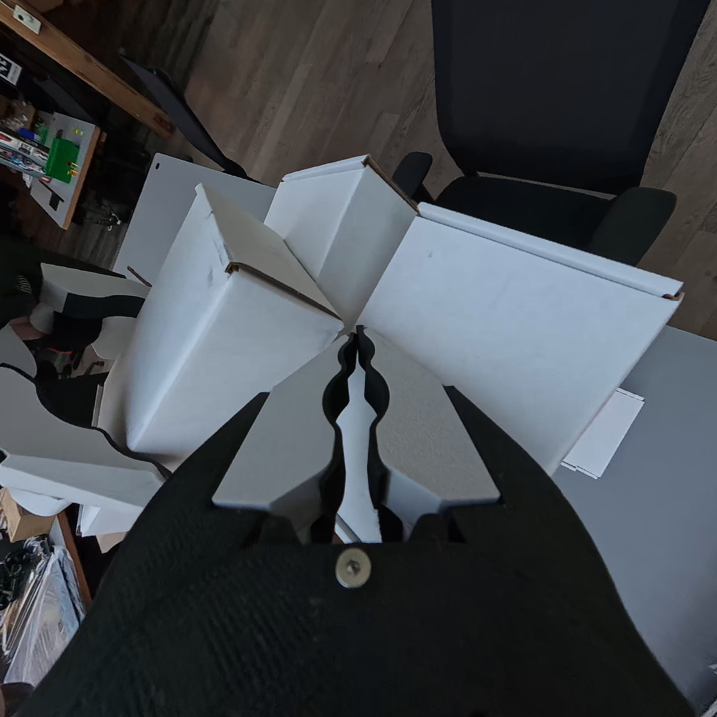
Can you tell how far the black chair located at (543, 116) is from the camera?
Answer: about 64.2 centimeters
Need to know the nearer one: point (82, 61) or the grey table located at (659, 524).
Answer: the grey table located at (659, 524)
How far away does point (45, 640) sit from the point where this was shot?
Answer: about 127.5 centimeters
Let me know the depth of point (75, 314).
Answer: about 16.4 centimeters
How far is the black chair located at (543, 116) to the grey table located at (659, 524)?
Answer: about 81.2 centimeters
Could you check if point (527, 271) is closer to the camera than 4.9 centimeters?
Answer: no
